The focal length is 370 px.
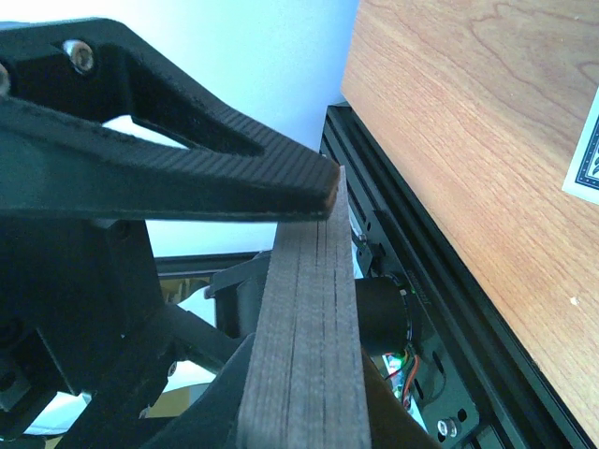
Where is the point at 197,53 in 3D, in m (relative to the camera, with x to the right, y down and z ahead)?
(-0.119, -0.198, 0.424)

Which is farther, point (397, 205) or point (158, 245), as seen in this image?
point (158, 245)

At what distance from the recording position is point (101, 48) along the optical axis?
0.093 meters

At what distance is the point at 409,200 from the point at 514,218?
11.9 centimetres

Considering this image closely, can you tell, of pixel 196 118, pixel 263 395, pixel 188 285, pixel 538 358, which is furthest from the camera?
pixel 188 285

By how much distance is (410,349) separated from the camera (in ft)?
0.942

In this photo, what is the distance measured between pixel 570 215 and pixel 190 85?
0.166m

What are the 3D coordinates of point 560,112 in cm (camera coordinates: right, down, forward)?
(11.8, -5.0, 16.4)

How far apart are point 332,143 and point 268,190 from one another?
42.0 cm

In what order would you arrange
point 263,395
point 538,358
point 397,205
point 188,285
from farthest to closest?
1. point 188,285
2. point 397,205
3. point 538,358
4. point 263,395

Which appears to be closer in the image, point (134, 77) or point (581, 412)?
point (134, 77)

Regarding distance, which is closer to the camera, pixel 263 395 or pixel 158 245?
pixel 263 395

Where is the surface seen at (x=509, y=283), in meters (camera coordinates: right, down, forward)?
(0.113, 0.032, 0.196)

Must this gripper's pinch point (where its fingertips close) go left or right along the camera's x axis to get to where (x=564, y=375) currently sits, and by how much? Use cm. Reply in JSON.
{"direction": "right", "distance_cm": 12.1}

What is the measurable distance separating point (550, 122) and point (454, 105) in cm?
7.4

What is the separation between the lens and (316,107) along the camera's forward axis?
498mm

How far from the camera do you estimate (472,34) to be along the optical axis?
217 millimetres

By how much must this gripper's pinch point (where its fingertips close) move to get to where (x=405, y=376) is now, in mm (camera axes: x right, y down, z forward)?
(84, 89, 198)

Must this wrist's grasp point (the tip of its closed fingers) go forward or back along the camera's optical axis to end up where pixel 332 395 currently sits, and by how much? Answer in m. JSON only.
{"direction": "back", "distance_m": 0.038}

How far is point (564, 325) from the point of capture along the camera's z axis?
166 millimetres

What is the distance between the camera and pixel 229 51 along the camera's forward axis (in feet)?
1.410

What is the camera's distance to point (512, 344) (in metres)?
0.210

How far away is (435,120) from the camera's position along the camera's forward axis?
25.6 centimetres

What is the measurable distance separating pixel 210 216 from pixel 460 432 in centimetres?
7.2

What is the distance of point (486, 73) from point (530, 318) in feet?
0.447

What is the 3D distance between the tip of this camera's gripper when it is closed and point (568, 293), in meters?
0.138

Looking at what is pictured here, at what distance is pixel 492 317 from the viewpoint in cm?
22.7
